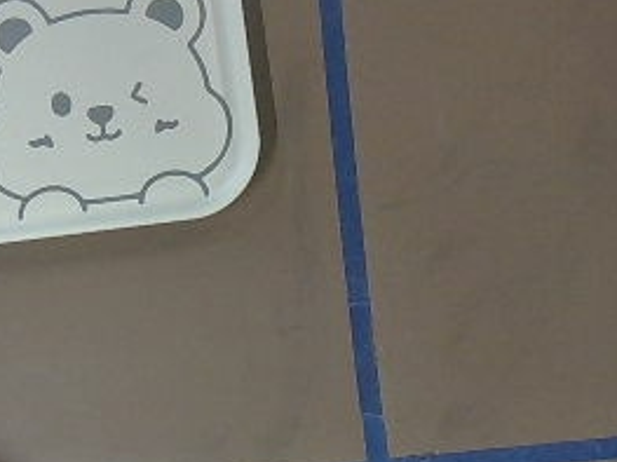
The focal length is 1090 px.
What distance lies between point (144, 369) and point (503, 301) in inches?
6.56

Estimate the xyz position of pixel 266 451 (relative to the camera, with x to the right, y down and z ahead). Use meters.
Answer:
(-0.019, 0.101, 0.493)

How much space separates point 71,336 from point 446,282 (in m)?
0.174

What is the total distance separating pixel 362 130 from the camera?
1.638ft

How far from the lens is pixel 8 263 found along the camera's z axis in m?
0.506

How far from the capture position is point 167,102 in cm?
50.4

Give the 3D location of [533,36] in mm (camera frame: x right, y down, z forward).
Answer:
(101, -87, 497)

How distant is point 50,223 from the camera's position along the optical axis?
504 mm

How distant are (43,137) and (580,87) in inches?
9.62

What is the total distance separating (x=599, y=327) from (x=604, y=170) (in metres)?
0.071

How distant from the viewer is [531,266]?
491 mm

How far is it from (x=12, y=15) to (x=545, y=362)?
289mm

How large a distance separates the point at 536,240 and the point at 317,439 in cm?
13.4

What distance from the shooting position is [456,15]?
50.0cm

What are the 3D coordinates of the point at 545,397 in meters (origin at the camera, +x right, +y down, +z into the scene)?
(0.107, 0.075, 0.487)

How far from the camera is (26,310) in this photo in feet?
1.653

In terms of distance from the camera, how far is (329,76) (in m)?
0.501

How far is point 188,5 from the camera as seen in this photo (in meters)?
0.506
